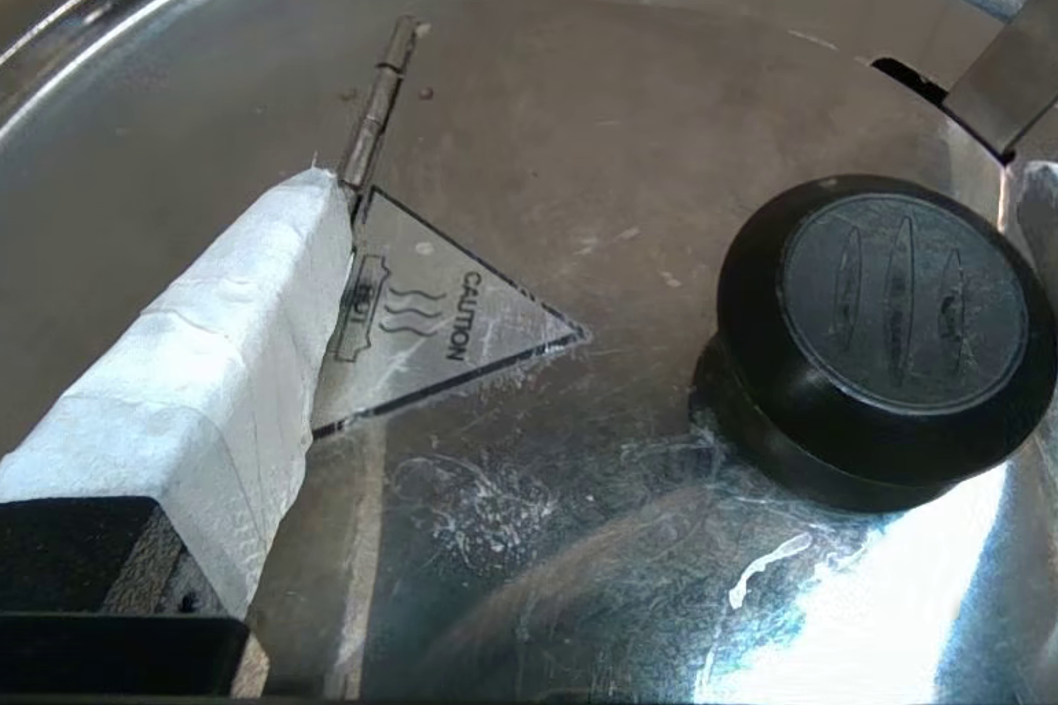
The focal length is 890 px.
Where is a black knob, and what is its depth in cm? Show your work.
Position in the image: (880, 360)
Opposite edges: (718, 311), (1054, 382)
Span in pixels = √((1054 - 718)² + (382 - 311)²) = 343 px
Physical span ≈ 4.4 cm
Distance from the camera = focal length × physical span / span in pixels = 890 × 4.4 / 343 = 11.4 cm
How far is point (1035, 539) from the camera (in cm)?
12.7
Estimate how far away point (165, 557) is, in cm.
7.6
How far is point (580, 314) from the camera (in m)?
0.144
